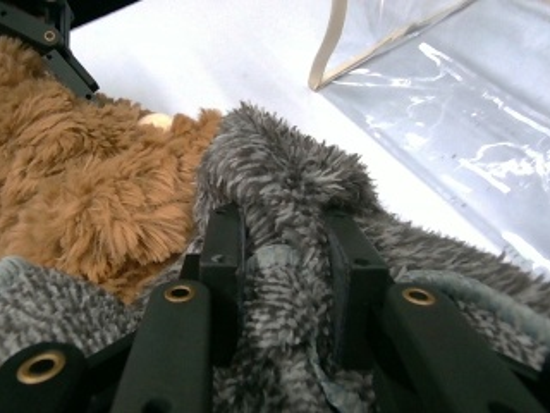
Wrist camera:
For my depth test, please say which of the grey fuzzy garment at column 289, row 181 and the surface at column 272, row 377 is the farther object.
a) the grey fuzzy garment at column 289, row 181 b) the surface at column 272, row 377
a) the grey fuzzy garment at column 289, row 181
For my depth test, please say which of the surface at column 14, row 76 and the surface at column 433, row 241 is the farther object.
a) the surface at column 433, row 241 b) the surface at column 14, row 76
b) the surface at column 14, row 76
For my depth test, please say which of the surface at column 511, row 100 and the surface at column 172, row 184 is the farther object.
a) the surface at column 172, row 184 b) the surface at column 511, row 100
b) the surface at column 511, row 100
For my depth test, please say which of the surface at column 220, row 86 and the surface at column 14, row 164 is the farther object.
a) the surface at column 14, row 164 b) the surface at column 220, row 86
b) the surface at column 220, row 86
